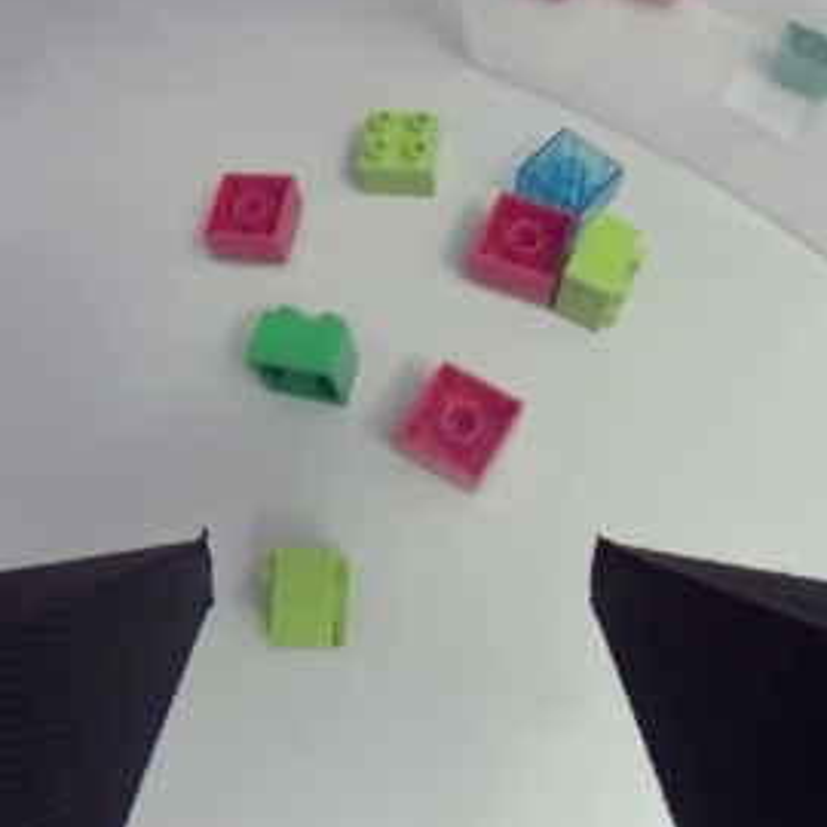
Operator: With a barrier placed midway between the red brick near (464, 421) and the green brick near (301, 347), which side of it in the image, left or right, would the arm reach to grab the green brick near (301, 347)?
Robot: left
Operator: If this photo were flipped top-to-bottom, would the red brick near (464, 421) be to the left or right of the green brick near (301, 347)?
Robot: right
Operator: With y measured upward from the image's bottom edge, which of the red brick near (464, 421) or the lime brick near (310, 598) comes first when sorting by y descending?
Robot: the red brick
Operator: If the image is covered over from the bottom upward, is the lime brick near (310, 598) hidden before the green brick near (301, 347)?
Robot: yes
